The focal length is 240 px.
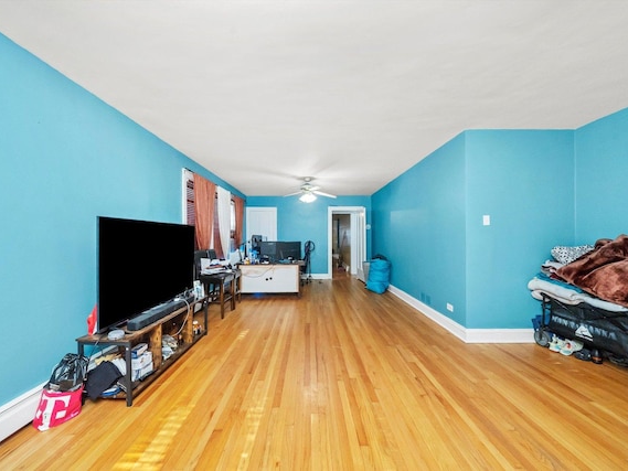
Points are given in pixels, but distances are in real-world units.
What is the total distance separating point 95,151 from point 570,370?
4.79 metres

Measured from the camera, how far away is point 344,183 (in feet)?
18.6

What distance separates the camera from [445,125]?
277 centimetres

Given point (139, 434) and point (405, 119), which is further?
point (405, 119)

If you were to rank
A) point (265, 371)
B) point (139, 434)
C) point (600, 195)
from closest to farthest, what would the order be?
1. point (139, 434)
2. point (265, 371)
3. point (600, 195)

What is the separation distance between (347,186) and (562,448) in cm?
526

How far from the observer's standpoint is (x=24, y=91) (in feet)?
5.24

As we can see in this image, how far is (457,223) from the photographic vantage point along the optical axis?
10.2ft

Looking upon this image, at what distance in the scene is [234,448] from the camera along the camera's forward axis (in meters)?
1.43

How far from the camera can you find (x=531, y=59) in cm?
173

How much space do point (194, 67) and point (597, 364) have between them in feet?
14.6

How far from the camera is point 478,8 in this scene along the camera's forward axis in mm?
1322

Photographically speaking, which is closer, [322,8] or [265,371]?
[322,8]

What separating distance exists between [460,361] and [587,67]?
267 centimetres

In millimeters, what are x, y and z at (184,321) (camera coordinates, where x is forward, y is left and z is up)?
(2766, 1486, -987)

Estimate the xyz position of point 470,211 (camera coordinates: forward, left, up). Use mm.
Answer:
(2961, -1897, 297)

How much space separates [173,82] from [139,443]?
253 centimetres

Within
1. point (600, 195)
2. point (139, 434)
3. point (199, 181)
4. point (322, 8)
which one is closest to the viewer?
point (322, 8)

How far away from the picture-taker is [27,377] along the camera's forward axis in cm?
160

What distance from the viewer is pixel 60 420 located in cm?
160

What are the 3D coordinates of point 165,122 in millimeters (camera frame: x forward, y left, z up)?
(2614, 1623, 1226)

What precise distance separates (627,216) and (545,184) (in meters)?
0.73

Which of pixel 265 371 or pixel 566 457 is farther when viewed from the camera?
pixel 265 371
